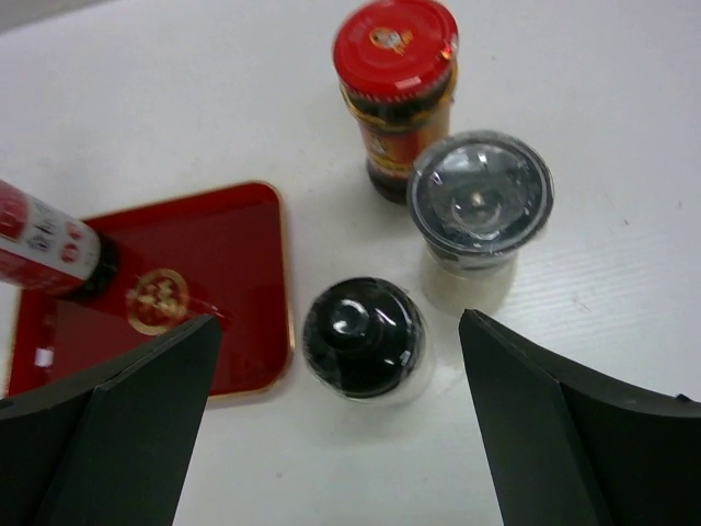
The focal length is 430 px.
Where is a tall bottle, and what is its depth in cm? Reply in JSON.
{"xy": [52, 254], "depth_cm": 30.4}
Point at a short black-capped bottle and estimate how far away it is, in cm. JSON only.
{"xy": [364, 336], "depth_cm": 18.3}
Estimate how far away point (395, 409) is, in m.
0.289
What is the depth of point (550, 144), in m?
0.328
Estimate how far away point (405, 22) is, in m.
0.220
